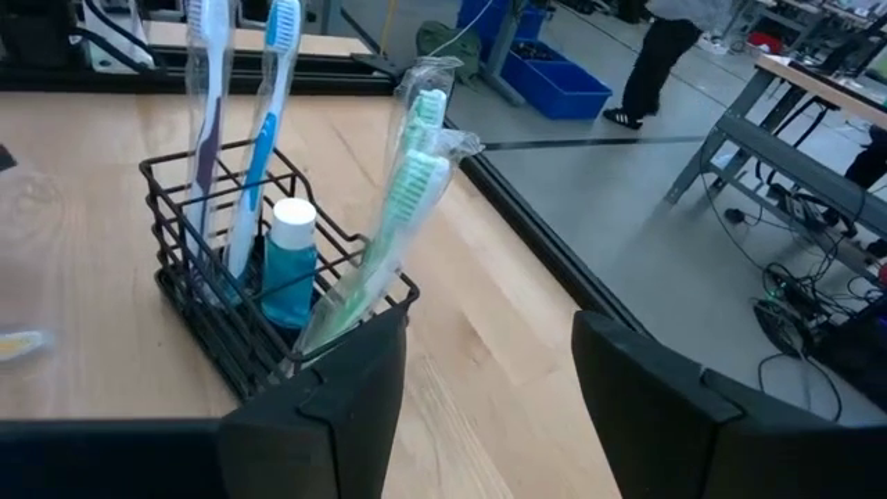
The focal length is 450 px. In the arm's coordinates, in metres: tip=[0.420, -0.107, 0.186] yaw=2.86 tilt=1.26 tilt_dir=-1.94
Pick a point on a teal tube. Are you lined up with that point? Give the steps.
Teal tube: at (288, 262)
Where the gripper would land if lowered straight down: below the picture
Offset right in the picture ≈ -0.077 m
Offset up in the picture ≈ 0.117 m
Picture right, in the arm's axes = (cos(yaw), sin(yaw)) = (cos(2.86), sin(2.86)) = (-0.961, 0.278)
Picture up, in the arm's axes = (-sin(yaw), cos(yaw)) = (-0.278, -0.961)
Move = offset right * picture right + offset up * picture up = -0.077 * (-0.961, 0.278) + 0.117 * (-0.278, -0.961) = (0.041, -0.134) m
New position = tip + move = (0.420, -0.107) + (0.041, -0.134) = (0.461, -0.241) m
Length of the move = sqrt(0.041^2 + (-0.134)^2) = 0.140 m
Lined up (within 0.02 m)? 0.140 >= 0.02, so no
